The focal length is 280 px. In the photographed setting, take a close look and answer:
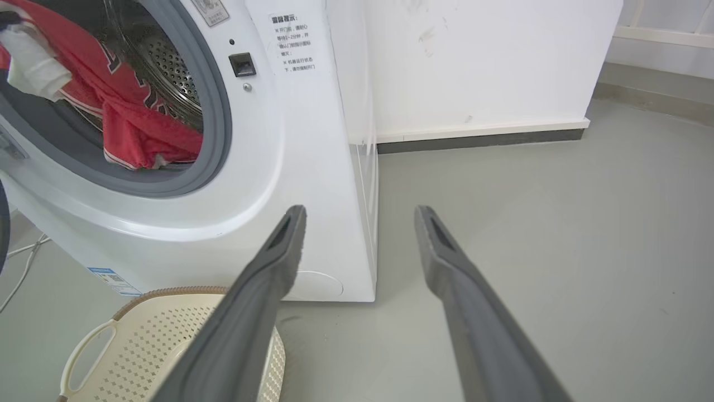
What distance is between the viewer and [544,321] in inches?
19.59

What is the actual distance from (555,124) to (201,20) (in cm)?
98.4

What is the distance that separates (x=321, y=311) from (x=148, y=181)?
397 millimetres

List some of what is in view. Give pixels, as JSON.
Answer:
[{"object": "thin cable", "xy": [27, 269]}]

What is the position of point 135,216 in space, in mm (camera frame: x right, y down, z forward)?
(-375, 27, 452)

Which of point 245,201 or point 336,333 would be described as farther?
point 336,333

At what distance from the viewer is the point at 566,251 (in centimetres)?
59.8

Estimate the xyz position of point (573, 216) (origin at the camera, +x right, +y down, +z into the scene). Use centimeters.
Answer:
(53.6, 3.7, 66.7)

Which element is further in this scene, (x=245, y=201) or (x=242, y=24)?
(x=245, y=201)

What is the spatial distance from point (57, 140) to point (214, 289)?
1.062 ft

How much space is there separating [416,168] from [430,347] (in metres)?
0.565

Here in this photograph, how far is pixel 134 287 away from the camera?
592 millimetres

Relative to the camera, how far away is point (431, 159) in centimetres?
93.2

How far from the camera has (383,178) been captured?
0.897 m

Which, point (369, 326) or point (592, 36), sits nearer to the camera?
point (369, 326)

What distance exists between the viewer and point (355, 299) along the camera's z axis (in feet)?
1.788

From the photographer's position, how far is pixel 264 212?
39.1 centimetres

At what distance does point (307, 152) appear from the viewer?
0.320 meters
